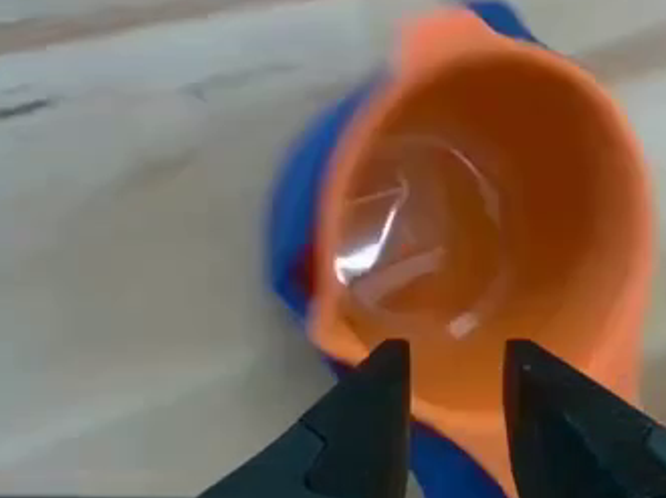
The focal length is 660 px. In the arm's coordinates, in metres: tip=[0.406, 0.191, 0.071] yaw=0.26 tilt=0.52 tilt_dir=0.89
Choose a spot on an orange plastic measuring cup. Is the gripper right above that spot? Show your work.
Orange plastic measuring cup: pixel (485, 244)
Going straight down, the gripper lands at: (324, 314)
Gap right in the image: about 0.042 m
Gap up in the image: about 0.019 m
Image right, in the arm's axes = (cos(yaw), sin(yaw)) = (cos(0.26), sin(0.26)) = (0.966, 0.257)
Image up, in the arm's axes = (-sin(yaw), cos(yaw)) = (-0.257, 0.966)
Move = gap right * image right + gap up * image up = 0.042 * (0.966, 0.257) + 0.019 * (-0.257, 0.966) = (0.036, 0.029) m
New position = tip + move = (0.406, 0.191) + (0.036, 0.029) = (0.442, 0.220) m
Distance to move = sqrt(0.036^2 + 0.029^2) = 0.046 m
Lined up (within 0.02 m)? 0.046 >= 0.02, so no
